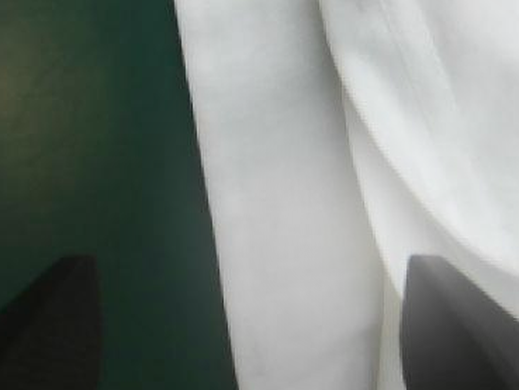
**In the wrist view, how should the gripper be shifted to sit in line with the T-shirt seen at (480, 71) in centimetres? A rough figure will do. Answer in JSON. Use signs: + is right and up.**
{"right_cm": 5, "up_cm": 3}

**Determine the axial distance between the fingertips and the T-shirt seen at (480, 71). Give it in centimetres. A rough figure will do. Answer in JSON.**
{"result_cm": 5}

